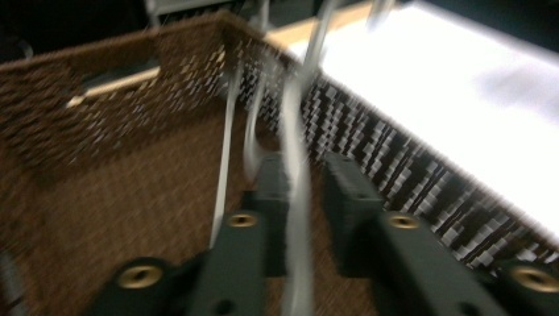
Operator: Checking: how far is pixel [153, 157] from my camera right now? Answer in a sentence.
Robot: The distance between the camera and pixel [153, 157] comes out to 13.1 in.
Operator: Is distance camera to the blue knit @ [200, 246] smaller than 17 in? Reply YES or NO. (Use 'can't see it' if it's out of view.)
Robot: can't see it
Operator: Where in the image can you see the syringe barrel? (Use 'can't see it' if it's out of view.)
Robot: can't see it
